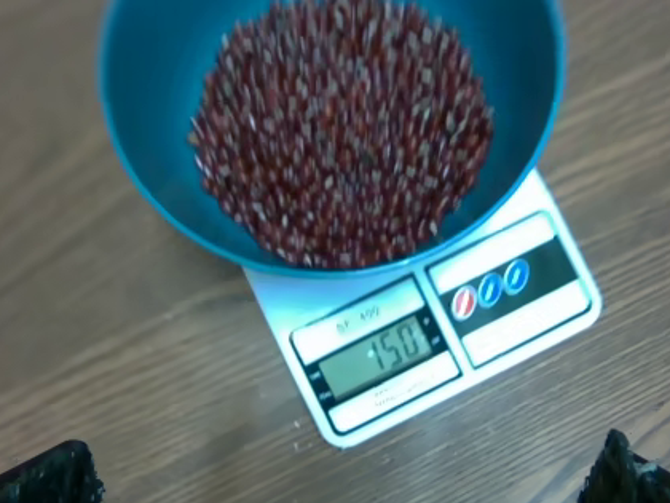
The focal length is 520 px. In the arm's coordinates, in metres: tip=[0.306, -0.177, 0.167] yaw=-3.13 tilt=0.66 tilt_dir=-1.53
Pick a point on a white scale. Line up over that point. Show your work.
White scale: pixel (393, 337)
Spot straight below the gripper: (355, 424)
Offset right in the image: about 0.017 m
Offset up in the image: about 0.041 m
Image right, in the arm's axes = (cos(yaw), sin(yaw)) = (cos(-3.13), sin(-3.13)) = (-1.000, -0.012)
Image up, in the arm's axes = (-sin(yaw), cos(yaw)) = (0.012, -1.000)
Move = offset right * image right + offset up * image up = 0.017 * (-1.000, -0.012) + 0.041 * (0.012, -1.000) = (-0.017, -0.041) m
New position = tip + move = (0.306, -0.177) + (-0.017, -0.041) = (0.289, -0.218) m
Length of the move = sqrt((-0.017)^2 + (-0.041)^2) = 0.044 m
Lined up before moving (within 0.02 m)? 0.044 >= 0.02, so no
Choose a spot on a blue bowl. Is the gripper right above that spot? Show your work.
Blue bowl: pixel (163, 32)
Spot straight below the gripper: (355, 424)
Offset right in the image: about -0.081 m
Offset up in the image: about 0.159 m
Image right, in the arm's axes = (cos(yaw), sin(yaw)) = (cos(-3.13), sin(-3.13)) = (-1.000, -0.012)
Image up, in the arm's axes = (-sin(yaw), cos(yaw)) = (0.012, -1.000)
Move = offset right * image right + offset up * image up = -0.081 * (-1.000, -0.012) + 0.159 * (0.012, -1.000) = (0.083, -0.158) m
New position = tip + move = (0.306, -0.177) + (0.083, -0.158) = (0.389, -0.335) m
Length of the move = sqrt(0.083^2 + (-0.158)^2) = 0.178 m
Lined up (within 0.02 m)? 0.178 >= 0.02, so no
